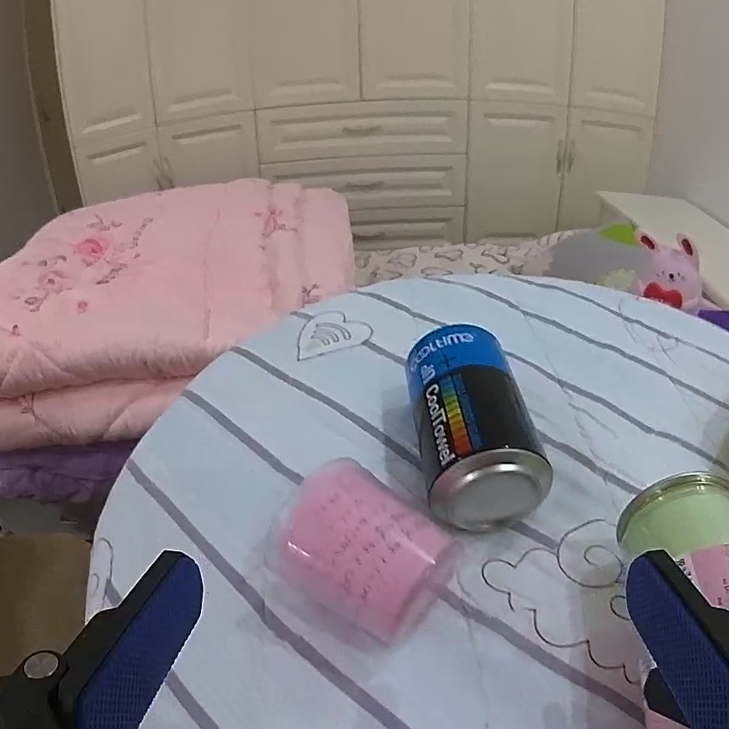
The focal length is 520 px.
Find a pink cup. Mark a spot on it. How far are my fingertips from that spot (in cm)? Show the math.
Where the fingertips would meet: pixel (410, 542), depth ≈ 13.1 cm
Pink cup: pixel (349, 541), depth ≈ 20.3 cm
Ahead = object depth − fingertip depth = 20.3 − 13.1 = 7.2 cm
Right of the fingertips ≈ -2.5 cm
Down from the fingertips ≈ 1.9 cm
Straight-line distance = √(ahead² + right² + down²) = √(7.2² + (-2.5)² + 1.9²) = 7.9 cm
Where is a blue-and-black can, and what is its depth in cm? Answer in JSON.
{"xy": [485, 462], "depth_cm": 23.7}
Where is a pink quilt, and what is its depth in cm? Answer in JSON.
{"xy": [72, 345], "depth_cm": 69.5}
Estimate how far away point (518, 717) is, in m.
0.187
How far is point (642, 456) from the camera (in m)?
0.306
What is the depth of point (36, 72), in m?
2.125
